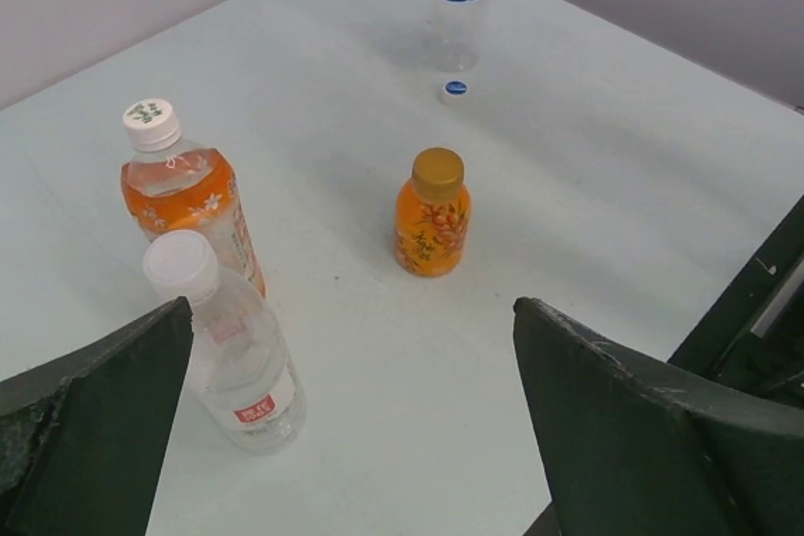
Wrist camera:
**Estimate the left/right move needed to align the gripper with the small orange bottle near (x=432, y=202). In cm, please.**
Right: 6.0cm.

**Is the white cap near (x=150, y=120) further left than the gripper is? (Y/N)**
Y.

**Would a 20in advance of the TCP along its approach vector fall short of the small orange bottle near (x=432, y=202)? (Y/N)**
N.

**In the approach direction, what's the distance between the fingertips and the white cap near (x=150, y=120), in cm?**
About 17.0cm.

